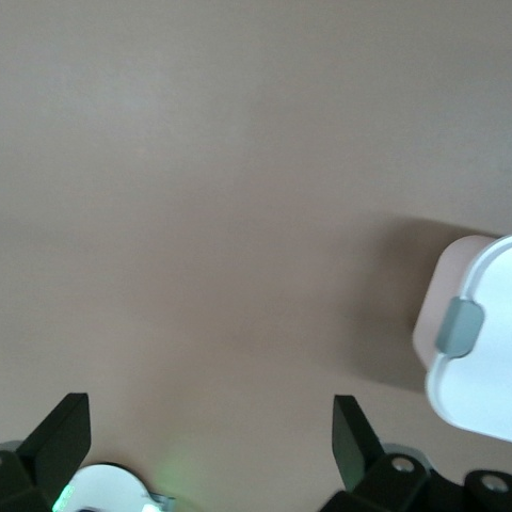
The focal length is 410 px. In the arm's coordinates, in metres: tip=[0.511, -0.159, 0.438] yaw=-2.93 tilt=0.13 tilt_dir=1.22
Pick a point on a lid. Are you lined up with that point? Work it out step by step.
Lid: at (500, 383)
Where the gripper would land: (250, 243)
Error right in the picture ≈ 0.282 m
Error up in the picture ≈ -0.138 m
Picture right, in the arm's axes = (cos(yaw), sin(yaw)) = (cos(-2.93), sin(-2.93)) = (-0.978, -0.210)
Picture up, in the arm's axes = (-sin(yaw), cos(yaw)) = (0.210, -0.978)
Move = error right × picture right + error up × picture up = 0.282 × (-0.978, -0.210) + (-0.138) × (0.210, -0.978) = (-0.305, 0.076) m
Goal = tip + move = (0.511, -0.159) + (-0.305, 0.076) = (0.206, -0.083) m
Length of the move = √((-0.305)² + 0.076²) = 0.314 m
Lined up (within 0.02 m)? 0.314 ≥ 0.02, so no
